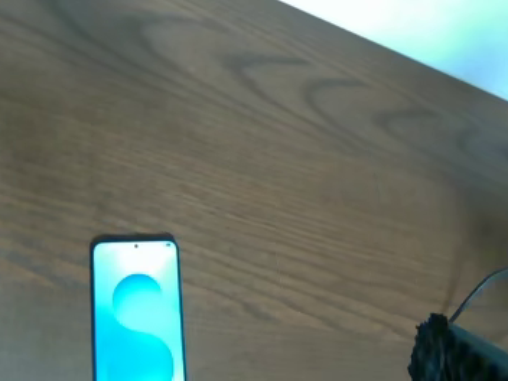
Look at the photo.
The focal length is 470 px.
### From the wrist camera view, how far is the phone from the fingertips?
295 mm

